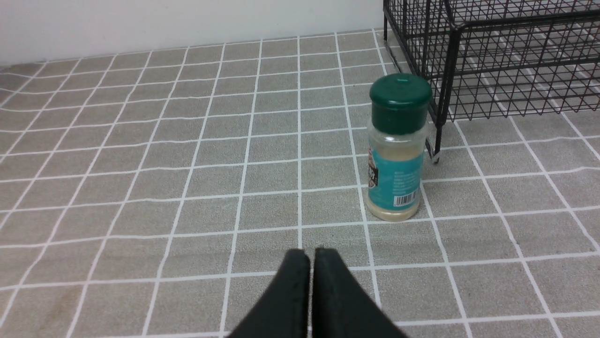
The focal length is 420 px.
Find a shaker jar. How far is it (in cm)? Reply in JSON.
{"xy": [398, 149], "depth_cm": 26.9}
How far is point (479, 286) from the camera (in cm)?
26.7
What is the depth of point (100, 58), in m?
0.56
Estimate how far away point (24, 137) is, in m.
0.43
